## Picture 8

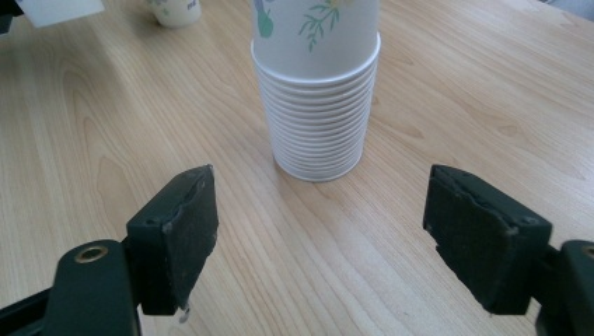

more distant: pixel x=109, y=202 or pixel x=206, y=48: pixel x=206, y=48
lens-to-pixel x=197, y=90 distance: 297 millimetres
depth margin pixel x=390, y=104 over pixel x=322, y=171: 51 millimetres
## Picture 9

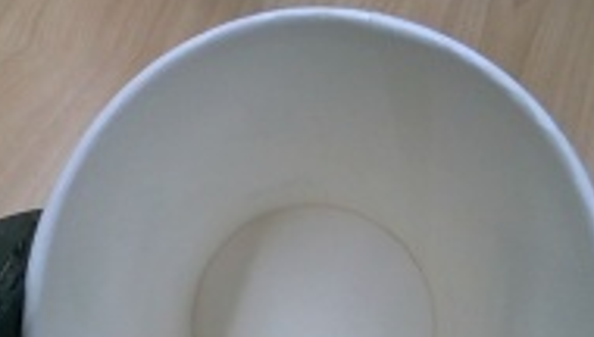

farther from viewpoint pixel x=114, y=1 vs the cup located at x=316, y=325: pixel x=114, y=1
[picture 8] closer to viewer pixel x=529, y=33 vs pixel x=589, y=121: pixel x=589, y=121
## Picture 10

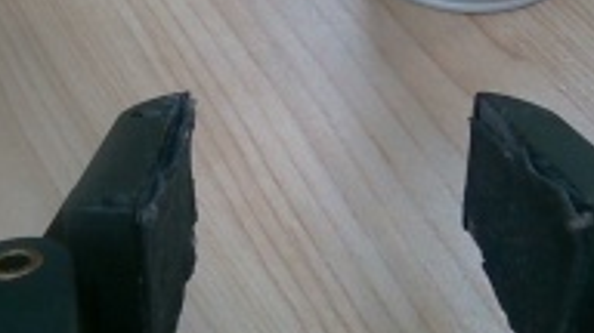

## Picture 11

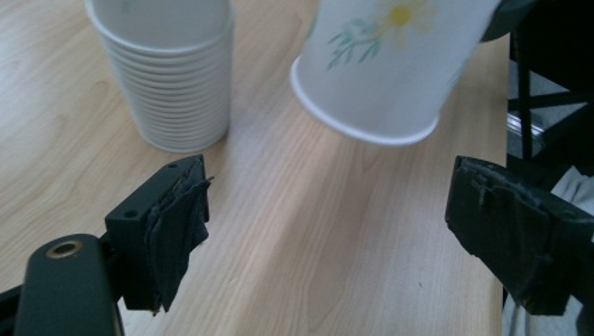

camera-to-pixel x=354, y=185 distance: 244 millimetres
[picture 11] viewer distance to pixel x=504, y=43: 395 millimetres
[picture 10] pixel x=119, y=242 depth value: 71 millimetres
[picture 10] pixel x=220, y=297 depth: 164 millimetres
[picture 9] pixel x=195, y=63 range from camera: 88 millimetres
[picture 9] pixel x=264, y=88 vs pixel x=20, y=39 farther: pixel x=20, y=39
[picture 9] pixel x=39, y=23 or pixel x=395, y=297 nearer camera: pixel x=395, y=297
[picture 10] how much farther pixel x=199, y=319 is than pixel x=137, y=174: 87 millimetres
